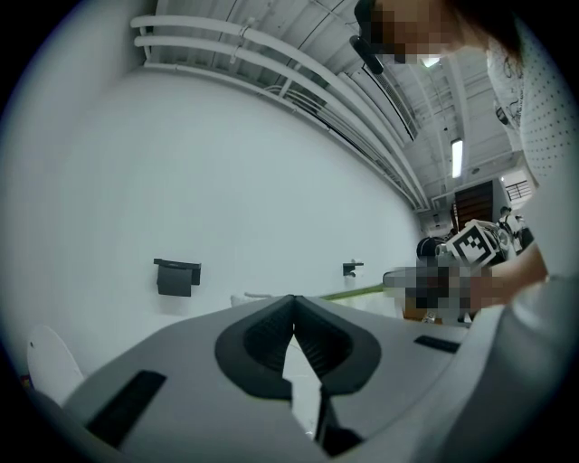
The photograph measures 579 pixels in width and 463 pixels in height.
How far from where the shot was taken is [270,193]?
31.36 inches

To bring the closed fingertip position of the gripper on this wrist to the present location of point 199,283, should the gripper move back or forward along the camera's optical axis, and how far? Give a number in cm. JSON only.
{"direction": "forward", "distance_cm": 40.0}

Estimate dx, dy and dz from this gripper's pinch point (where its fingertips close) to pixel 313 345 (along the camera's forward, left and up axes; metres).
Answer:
(-0.031, -0.008, -0.027)

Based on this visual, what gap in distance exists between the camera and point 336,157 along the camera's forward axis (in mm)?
1318

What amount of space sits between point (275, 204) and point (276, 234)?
0.181 m

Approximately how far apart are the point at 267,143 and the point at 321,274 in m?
0.988

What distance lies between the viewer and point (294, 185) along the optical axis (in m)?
0.911

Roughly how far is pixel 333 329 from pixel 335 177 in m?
1.336

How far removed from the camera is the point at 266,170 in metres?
0.813

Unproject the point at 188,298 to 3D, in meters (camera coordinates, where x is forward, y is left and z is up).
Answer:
(0.470, 0.439, -0.292)

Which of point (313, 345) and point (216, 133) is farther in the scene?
point (216, 133)

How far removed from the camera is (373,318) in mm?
67

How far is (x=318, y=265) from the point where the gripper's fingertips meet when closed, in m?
0.814

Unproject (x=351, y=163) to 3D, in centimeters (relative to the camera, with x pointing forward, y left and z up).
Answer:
(149.2, -74.3, 83.2)

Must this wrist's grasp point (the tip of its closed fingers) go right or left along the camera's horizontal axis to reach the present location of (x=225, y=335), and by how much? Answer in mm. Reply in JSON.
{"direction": "left", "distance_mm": 41}

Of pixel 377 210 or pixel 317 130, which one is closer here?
pixel 317 130

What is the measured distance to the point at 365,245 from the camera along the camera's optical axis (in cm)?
125.6

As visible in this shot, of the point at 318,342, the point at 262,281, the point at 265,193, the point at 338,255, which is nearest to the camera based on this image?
the point at 318,342

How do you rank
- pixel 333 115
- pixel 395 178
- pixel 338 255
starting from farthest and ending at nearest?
pixel 395 178, pixel 333 115, pixel 338 255

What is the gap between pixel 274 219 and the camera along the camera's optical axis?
77.7cm

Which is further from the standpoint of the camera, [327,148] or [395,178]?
[395,178]

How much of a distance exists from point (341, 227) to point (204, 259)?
3.261ft

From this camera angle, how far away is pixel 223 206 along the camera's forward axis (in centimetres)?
63.3

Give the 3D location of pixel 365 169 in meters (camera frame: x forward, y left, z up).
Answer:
(1.698, -1.049, 0.872)

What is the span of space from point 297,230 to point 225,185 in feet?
1.594

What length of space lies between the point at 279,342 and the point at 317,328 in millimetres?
34

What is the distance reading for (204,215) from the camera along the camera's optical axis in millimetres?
578
